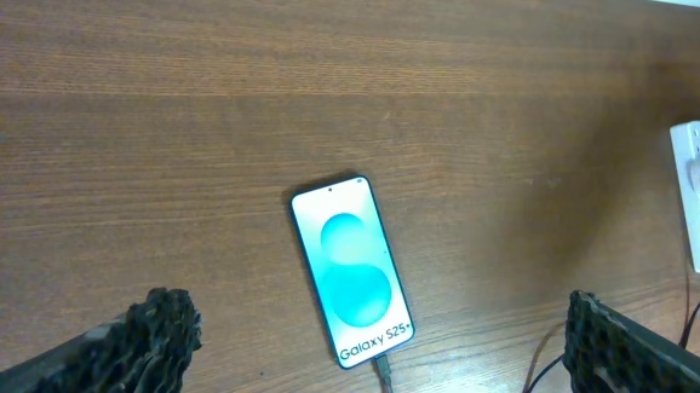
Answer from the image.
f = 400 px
<question>What's the minimum gripper opening that fits around the phone seen at (345, 247)?</question>
<answer>0.07 metres.</answer>
<question>The phone seen at (345, 247), length end to end?</question>
<answer>0.16 metres.</answer>
